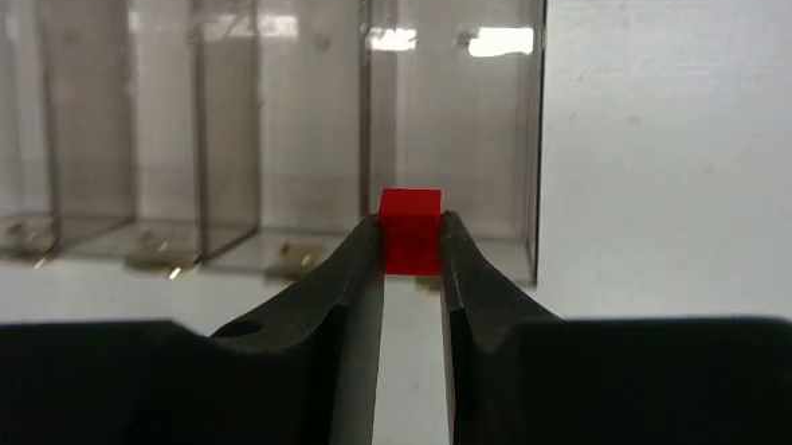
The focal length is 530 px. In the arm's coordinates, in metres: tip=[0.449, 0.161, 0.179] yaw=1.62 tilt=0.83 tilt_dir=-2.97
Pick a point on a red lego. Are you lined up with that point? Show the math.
Red lego: pixel (410, 211)
Spot straight below the gripper: (413, 224)
Gap right in the picture ≈ 0.001 m
Gap up in the picture ≈ 0.005 m
Picture right, in the arm's axes = (cos(yaw), sin(yaw)) = (cos(1.62), sin(1.62)) = (-0.049, 0.999)
Picture up, in the arm's axes = (-sin(yaw), cos(yaw)) = (-0.999, -0.049)
Move = gap right × picture right + gap up × picture up = 0.001 × (-0.049, 0.999) + 0.005 × (-0.999, -0.049) = (-0.005, 0.001) m
New position = tip + move = (0.449, 0.161) + (-0.005, 0.001) = (0.444, 0.162) m
Distance to move = √((-0.005)² + 0.001²) = 0.005 m
Lined up (within 0.02 m)? 0.005 < 0.02, so yes
